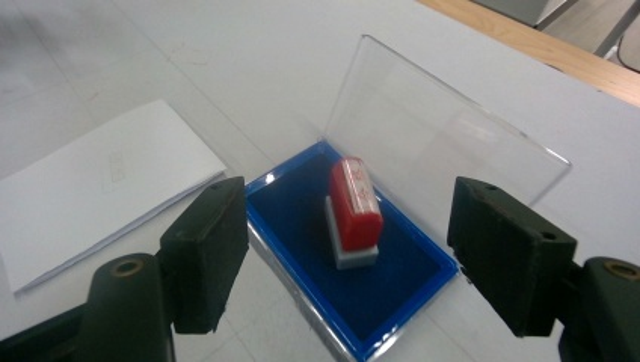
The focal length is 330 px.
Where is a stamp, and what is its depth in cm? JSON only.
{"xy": [352, 210], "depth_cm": 16.8}
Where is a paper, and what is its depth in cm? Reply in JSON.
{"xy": [97, 187], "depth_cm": 23.7}
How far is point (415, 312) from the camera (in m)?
0.184
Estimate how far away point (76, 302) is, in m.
0.196
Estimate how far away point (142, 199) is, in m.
0.229
